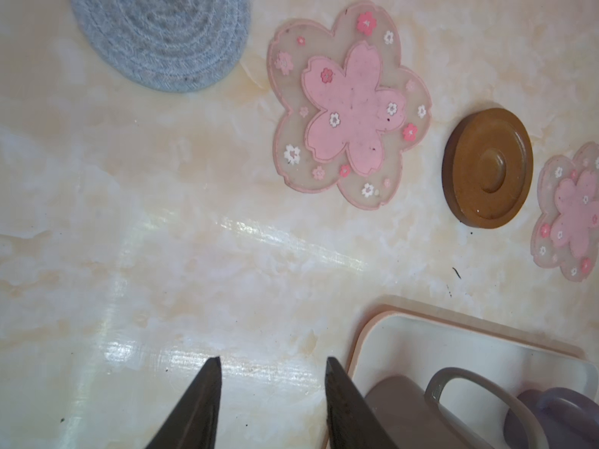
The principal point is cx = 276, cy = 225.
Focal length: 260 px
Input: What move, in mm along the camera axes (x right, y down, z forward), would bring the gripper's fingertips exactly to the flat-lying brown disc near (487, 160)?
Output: [212, -109, 157]
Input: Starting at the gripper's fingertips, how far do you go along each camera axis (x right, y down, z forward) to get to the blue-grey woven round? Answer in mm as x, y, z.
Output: [-66, -160, 71]
